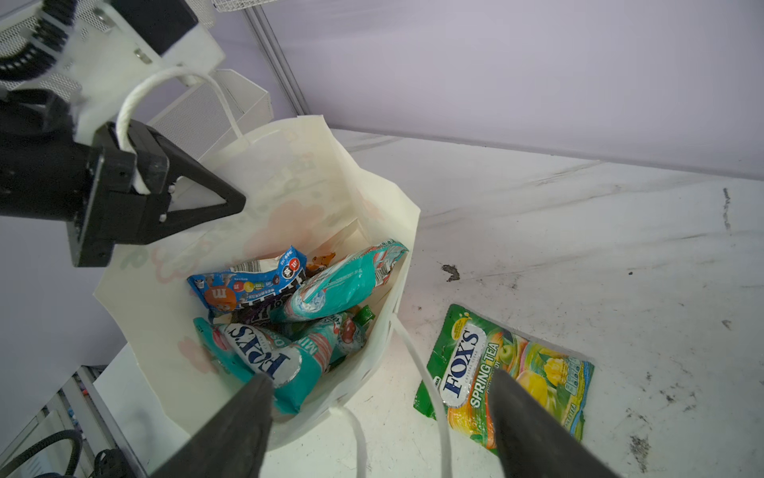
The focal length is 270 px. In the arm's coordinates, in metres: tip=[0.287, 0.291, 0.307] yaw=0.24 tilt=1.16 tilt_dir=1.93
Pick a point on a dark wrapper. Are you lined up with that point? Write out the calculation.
Dark wrapper: at (269, 308)
Where the gripper would land if lowered straight down: (444, 436)
Gap right in the image ≈ -0.138 m
Gap up in the image ≈ 0.089 m
Image right, in the arm's axes = (cos(yaw), sin(yaw)) = (cos(0.24), sin(0.24)) = (0.971, 0.238)
Image up, in the arm's axes = (-sin(yaw), cos(yaw)) = (-0.238, 0.971)
Move = gap right · image right + gap up · image up = -0.138 · (0.971, 0.238) + 0.089 · (-0.238, 0.971) = (-0.155, 0.054) m
Target = tip + move = (0.287, 0.291) + (-0.155, 0.054) = (0.132, 0.345) m
Length of the move = √((-0.155)² + 0.054²) = 0.164 m
Lined up (within 0.02 m)? 0.164 ≥ 0.02, so no
